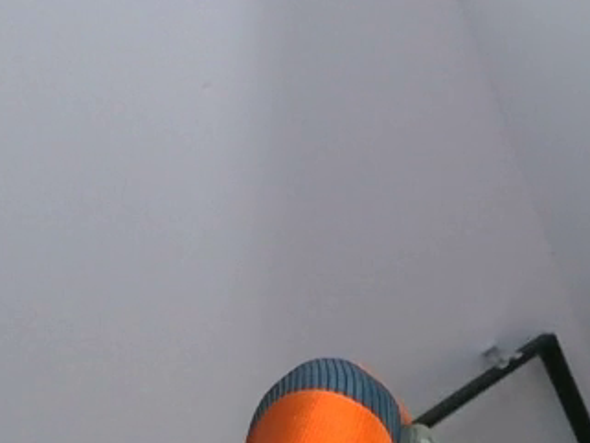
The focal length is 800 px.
(1) Tell me the distance from the camera to pixel x=61, y=65. Report lengths in meters. Digits only.
Solution: 0.732
(2) dist pixel x=61, y=65 to pixel x=181, y=326? Report lengths in meters. Digits only.
Solution: 0.253
(3) How far away from the viewer does pixel x=181, y=326 sit? Report lengths in meters. Digits only.
Solution: 0.749
(4) What is the depth value of pixel x=375, y=65? Report lengths in meters. Digits only.
Solution: 0.825
